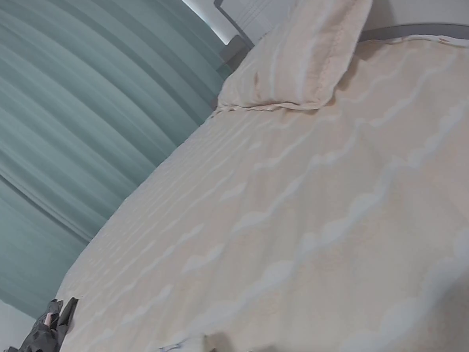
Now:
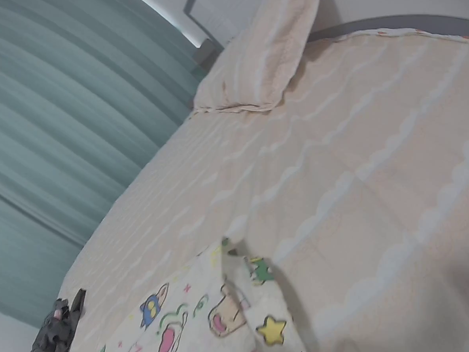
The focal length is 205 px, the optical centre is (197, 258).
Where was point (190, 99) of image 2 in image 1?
[213, 97]
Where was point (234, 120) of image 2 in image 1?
[266, 119]
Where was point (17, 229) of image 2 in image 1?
[23, 218]
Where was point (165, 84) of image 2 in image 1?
[188, 80]
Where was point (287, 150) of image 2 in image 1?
[355, 166]
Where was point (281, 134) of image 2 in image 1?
[341, 140]
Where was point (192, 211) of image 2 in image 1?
[206, 234]
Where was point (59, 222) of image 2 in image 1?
[66, 216]
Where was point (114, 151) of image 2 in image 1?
[128, 147]
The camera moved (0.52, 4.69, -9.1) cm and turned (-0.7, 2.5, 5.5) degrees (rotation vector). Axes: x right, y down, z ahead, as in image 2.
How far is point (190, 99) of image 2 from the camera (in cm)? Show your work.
Match in image 1: (213, 97)
Lens distortion: too large to triangulate
Estimated depth ≈ 127.2 cm
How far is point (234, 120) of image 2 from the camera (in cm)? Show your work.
Match in image 1: (266, 119)
Lens distortion: too large to triangulate
Estimated depth ≈ 43.7 cm
